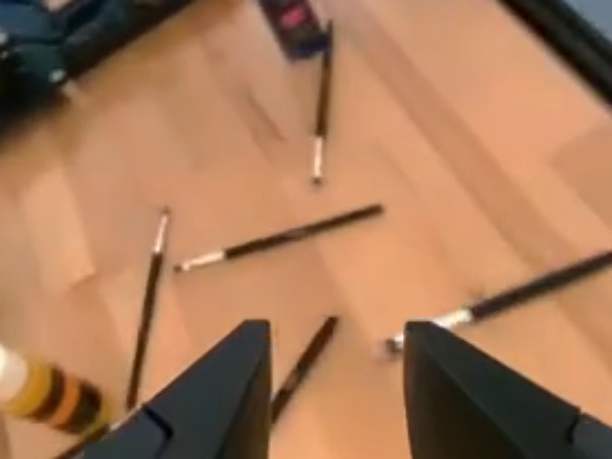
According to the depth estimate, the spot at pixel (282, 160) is 49 centimetres from the camera.
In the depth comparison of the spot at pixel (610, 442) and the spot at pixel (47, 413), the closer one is the spot at pixel (610, 442).
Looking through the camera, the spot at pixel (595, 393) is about 36 centimetres away.
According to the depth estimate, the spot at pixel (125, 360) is 46 centimetres from the camera.
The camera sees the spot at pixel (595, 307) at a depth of 38 centimetres.
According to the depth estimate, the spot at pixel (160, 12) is 59 centimetres from the camera.
